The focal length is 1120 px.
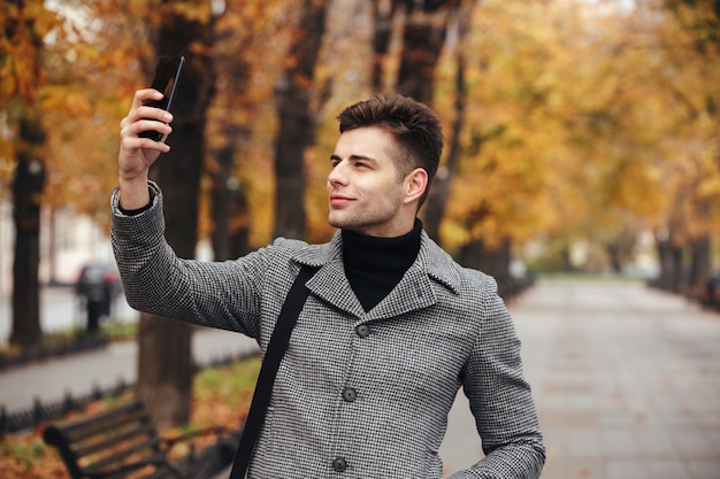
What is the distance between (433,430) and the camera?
2.76 m

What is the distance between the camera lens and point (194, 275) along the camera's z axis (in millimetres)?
2756

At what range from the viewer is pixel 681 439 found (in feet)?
36.2

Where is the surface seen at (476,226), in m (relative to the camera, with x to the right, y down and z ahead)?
(3.22, -0.35, 30.73)

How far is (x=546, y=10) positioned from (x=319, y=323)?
26205mm

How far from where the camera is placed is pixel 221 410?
39.6 feet

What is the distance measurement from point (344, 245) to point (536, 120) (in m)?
23.4

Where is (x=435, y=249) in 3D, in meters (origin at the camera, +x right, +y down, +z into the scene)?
(0.20, 0.03, 2.99)

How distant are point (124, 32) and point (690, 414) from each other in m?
8.13

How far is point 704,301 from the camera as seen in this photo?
37719 millimetres

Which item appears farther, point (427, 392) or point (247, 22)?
point (247, 22)

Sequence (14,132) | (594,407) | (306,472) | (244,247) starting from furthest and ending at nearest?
(244,247)
(14,132)
(594,407)
(306,472)

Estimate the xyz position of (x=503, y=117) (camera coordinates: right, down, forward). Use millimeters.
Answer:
(2998, -2553, 23359)

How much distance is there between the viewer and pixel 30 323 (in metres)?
18.8

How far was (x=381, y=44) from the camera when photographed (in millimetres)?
14469

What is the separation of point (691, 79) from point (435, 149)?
22.8 meters

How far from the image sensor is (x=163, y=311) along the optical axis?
2717 millimetres

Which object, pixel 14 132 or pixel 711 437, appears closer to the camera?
pixel 711 437

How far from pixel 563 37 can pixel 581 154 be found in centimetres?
462

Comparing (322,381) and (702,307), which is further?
(702,307)

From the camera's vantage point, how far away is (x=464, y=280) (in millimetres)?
2871

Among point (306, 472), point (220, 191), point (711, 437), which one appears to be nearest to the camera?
point (306, 472)

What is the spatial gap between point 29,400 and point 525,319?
67.2 ft
